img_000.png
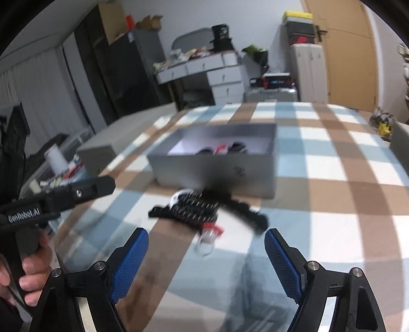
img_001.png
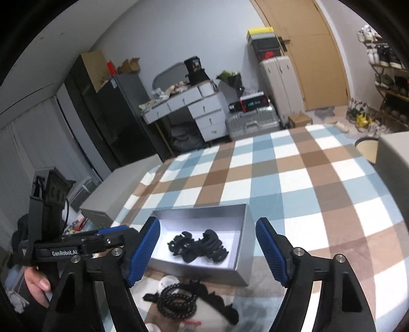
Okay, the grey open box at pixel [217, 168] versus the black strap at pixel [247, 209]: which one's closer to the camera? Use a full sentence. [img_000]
Measured from the camera, the closer of the grey open box at pixel [217, 168] and the black strap at pixel [247, 209] is the black strap.
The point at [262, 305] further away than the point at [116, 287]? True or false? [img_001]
True.
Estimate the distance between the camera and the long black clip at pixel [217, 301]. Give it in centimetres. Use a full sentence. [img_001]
Along the camera's viewing axis, the long black clip at pixel [217, 301] is 15.0 cm out.
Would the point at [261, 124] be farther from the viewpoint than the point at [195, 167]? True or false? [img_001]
True.
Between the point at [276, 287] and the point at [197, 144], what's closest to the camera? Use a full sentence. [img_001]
When the point at [276, 287] and the point at [197, 144] are compared by distance to the camera, the closer is the point at [276, 287].
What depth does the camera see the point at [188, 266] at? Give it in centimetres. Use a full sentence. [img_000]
Seen from the camera, the point at [188, 266] lies at a depth of 15.1 cm.
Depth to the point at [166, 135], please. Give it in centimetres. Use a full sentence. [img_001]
The range from the camera to the point at [166, 135] is 209.8 cm.
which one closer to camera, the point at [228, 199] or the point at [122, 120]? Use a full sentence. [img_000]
Comparing the point at [228, 199] with the point at [122, 120], the nearer to the camera is the point at [228, 199].
